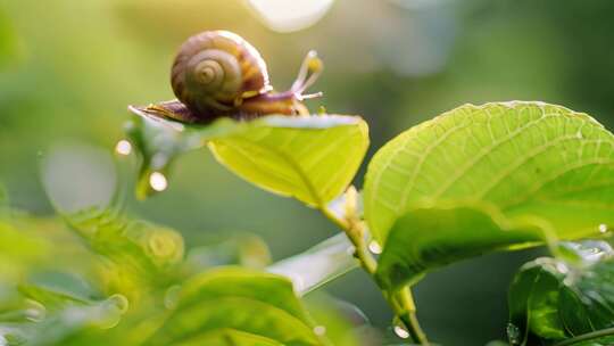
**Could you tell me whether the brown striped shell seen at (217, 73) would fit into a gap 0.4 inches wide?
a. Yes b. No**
b

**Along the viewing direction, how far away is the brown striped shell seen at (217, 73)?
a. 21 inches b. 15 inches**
b

